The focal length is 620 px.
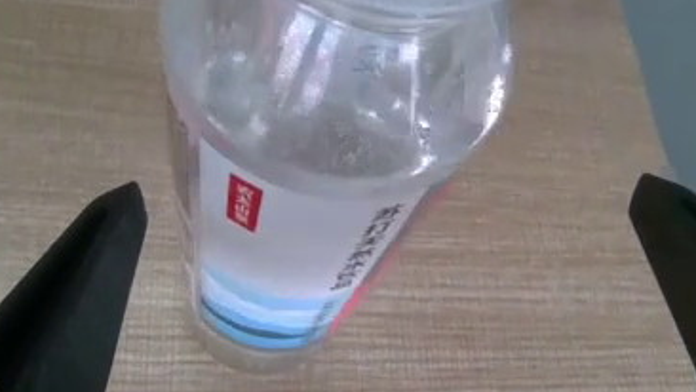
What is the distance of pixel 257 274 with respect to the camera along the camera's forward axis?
12.5 centimetres

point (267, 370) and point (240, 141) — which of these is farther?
point (267, 370)

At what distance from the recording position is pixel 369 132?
9.0 cm

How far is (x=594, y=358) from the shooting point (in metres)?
0.260

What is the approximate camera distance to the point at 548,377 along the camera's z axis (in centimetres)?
25.2

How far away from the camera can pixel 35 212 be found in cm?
23.8

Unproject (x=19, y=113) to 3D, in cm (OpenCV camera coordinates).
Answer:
(-13.5, -3.4, 25.4)

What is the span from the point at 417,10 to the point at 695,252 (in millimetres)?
62

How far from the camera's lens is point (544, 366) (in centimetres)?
25.4

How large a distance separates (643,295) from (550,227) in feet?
0.168

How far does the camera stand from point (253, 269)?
12.3 centimetres

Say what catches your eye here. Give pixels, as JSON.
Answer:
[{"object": "clear water bottle", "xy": [329, 139]}]

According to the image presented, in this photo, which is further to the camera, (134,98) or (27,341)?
(134,98)

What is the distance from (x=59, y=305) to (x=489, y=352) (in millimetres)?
198

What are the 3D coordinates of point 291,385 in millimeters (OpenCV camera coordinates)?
(-21, 71, 228)

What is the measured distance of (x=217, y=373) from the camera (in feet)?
0.738
